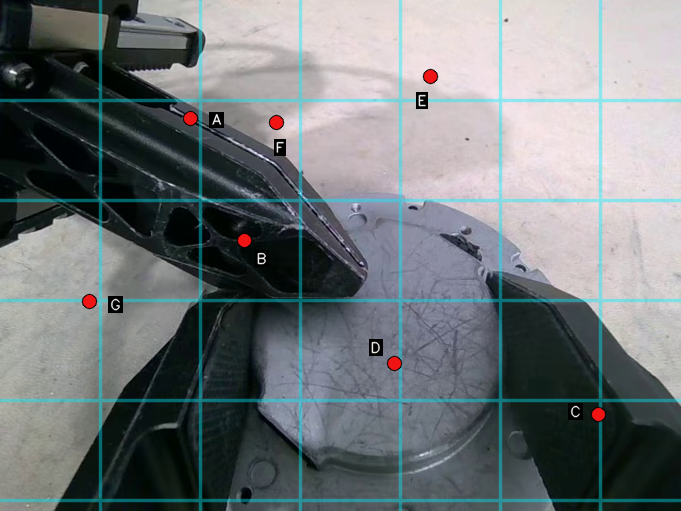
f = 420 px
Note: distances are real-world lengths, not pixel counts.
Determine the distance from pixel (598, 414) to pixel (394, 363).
approx. 3.8 cm

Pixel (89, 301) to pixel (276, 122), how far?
approx. 10.3 cm

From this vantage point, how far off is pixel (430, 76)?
approx. 19.7 cm

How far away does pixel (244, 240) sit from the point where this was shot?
approx. 7.9 cm

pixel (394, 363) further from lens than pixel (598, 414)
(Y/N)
Y

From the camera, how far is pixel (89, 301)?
approx. 13.2 cm

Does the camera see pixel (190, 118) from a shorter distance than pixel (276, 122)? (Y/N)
Y

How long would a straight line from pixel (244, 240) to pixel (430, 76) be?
approx. 15.7 cm

